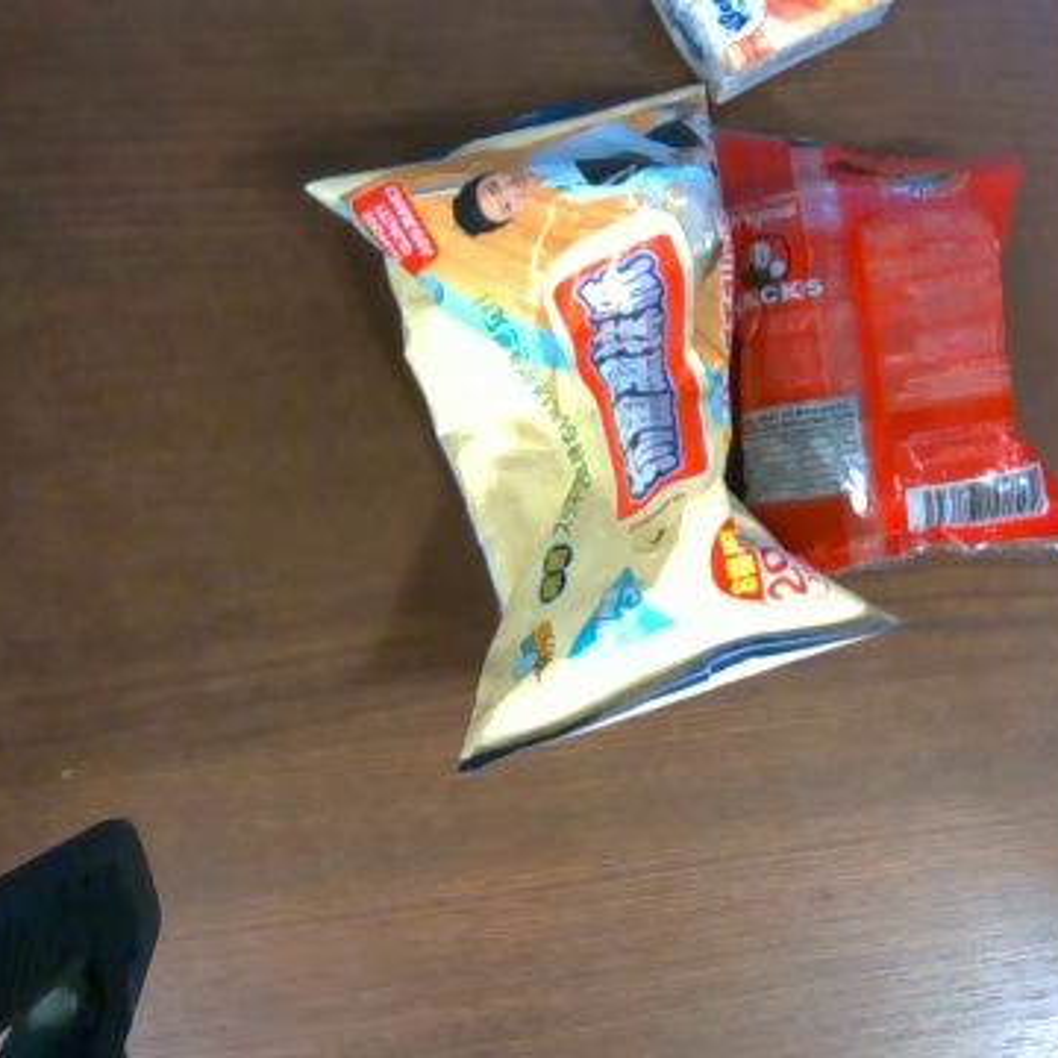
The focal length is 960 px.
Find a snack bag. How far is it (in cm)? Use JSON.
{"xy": [551, 239], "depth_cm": 28.5}
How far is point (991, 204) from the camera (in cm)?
31.2
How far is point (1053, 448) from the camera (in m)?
0.35
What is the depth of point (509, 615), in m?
0.30
